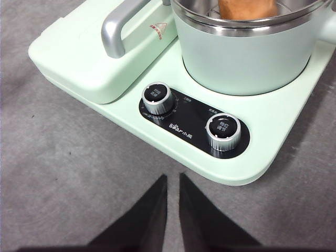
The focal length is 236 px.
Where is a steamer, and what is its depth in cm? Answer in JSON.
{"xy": [252, 58], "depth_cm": 21.7}
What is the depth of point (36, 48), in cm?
32.8
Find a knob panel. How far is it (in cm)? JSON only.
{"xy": [194, 120], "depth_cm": 25.6}
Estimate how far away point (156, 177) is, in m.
0.292
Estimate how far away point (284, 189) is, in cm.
25.7
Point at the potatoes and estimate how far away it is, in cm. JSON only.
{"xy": [246, 8], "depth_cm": 22.0}
